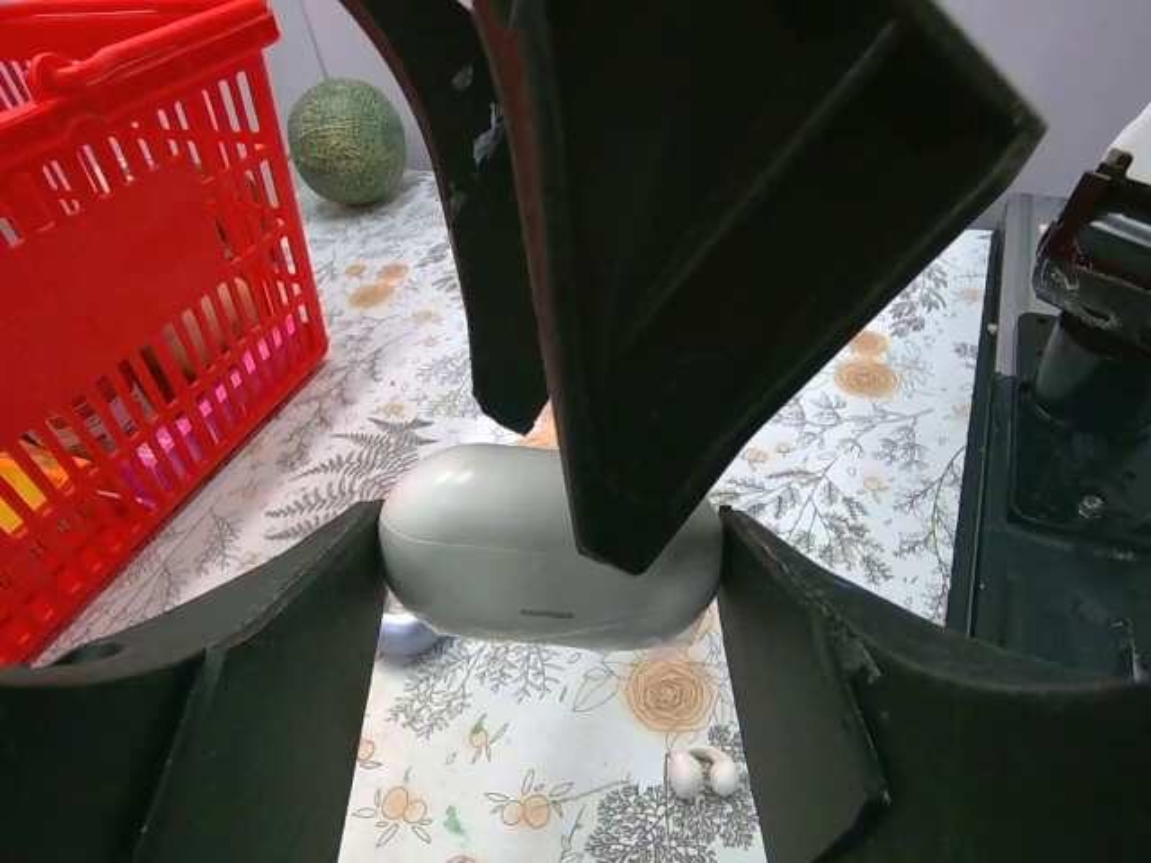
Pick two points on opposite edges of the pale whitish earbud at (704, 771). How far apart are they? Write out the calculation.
Real size ≈ 2.8 cm
Edge pixels: (670, 775), (736, 769)
Size in pixels = √((736 − 670)² + (775 − 769)²) = 66 px
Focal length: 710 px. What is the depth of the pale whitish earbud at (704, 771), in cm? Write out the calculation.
Depth = focal length × real size ÷ size in pixels = 710 × 2.8 ÷ 66 = 30.1 cm
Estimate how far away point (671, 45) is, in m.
0.08
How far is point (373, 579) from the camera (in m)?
0.13
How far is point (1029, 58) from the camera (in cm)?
54.5
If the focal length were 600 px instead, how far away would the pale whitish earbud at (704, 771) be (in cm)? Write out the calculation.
Depth = focal length × real size ÷ size in pixels = 600 × 2.8 ÷ 66 = 25.5 cm
